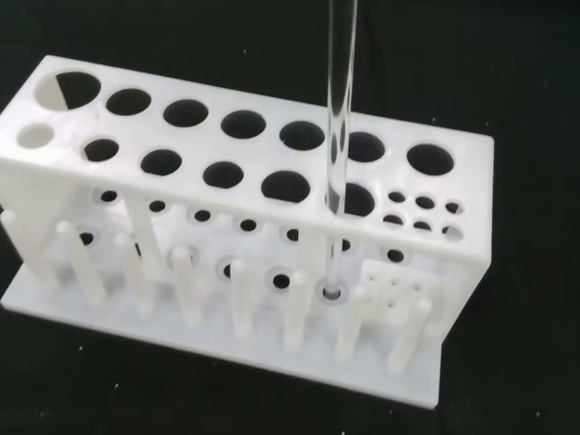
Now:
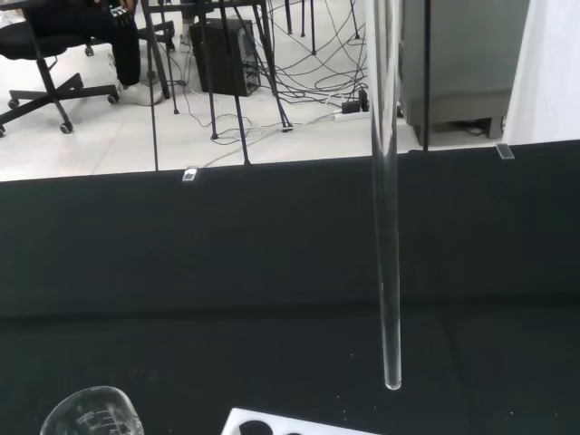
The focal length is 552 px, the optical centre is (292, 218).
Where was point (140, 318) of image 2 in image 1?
out of view
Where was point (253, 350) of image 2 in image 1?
[113, 39]
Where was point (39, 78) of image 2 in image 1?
out of view
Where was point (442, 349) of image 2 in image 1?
[360, 52]
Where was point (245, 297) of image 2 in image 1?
out of view
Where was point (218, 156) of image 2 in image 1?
out of view
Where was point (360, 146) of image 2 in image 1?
out of view
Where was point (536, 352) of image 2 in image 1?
[472, 61]
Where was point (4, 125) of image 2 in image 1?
out of view
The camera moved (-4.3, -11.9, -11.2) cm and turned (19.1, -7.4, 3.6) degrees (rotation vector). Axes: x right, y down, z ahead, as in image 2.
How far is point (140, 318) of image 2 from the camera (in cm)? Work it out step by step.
Match in image 1: out of view, so can't triangulate
Depth by eye ≈ 63.5 cm
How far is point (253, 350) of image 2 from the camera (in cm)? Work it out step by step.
Match in image 1: (113, 39)
Lens distortion: small
With the camera's turn undone = (113, 39) rotated by (-19.1, 7.4, -3.6) degrees = (191, 240)
Parallax in y = 240 - 350 = -110 px
Pixels from centre = 240 - 218 = 22 px
Depth = (focal length * move down - pixels from centre * move ahead) / parallax = (552 * (-11.9) - 22 * (-11.2)) / (-110) = (-6568.8 - (-246.4)) / (-110) = -6322.4 / (-110) = 57.5 cm
